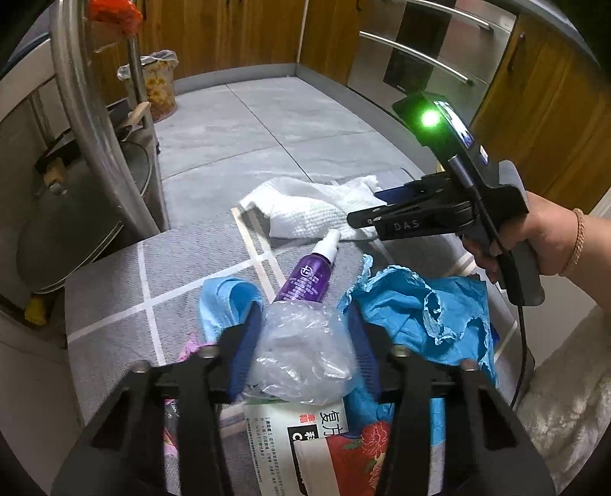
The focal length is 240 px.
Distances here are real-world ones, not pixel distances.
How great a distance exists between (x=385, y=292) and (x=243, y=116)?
90.1cm

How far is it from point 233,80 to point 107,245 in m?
1.252

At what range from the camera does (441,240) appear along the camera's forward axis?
26.7 centimetres

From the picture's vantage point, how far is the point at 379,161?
739 millimetres

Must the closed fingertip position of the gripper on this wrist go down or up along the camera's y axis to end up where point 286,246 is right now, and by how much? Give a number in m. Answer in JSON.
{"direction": "up", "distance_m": 0.039}

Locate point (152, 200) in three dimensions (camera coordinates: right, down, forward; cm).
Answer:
(-29.8, -9.9, 39.0)

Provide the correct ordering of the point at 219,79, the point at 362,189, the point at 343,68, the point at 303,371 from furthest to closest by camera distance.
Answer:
the point at 219,79
the point at 343,68
the point at 362,189
the point at 303,371

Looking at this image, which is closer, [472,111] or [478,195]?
[478,195]

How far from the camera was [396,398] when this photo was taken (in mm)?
61

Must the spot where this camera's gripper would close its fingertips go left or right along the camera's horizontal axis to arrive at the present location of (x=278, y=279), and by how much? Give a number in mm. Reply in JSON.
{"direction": "left", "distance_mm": 22}

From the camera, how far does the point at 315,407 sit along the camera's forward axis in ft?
0.428

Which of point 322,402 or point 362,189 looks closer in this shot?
point 322,402

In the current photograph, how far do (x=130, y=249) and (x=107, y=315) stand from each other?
0.077m

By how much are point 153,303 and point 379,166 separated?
75.1 centimetres

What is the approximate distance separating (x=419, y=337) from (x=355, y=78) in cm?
106.0

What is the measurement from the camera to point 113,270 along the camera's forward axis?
191 millimetres

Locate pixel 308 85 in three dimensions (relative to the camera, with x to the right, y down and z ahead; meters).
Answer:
(0.034, -0.934, 1.093)

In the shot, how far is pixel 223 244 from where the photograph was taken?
0.227 metres

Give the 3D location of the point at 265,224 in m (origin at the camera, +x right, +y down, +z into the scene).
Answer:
(-0.039, -0.027, 0.247)

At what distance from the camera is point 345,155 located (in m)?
0.727

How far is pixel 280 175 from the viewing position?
632mm

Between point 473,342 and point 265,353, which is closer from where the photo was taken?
point 265,353

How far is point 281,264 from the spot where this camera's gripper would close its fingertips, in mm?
100

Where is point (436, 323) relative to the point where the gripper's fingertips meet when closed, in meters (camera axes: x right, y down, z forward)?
(0.094, 0.016, 0.008)

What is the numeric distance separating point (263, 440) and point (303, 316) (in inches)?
3.94

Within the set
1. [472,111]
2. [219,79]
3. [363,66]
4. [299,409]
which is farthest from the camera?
[219,79]

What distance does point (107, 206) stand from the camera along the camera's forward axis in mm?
234
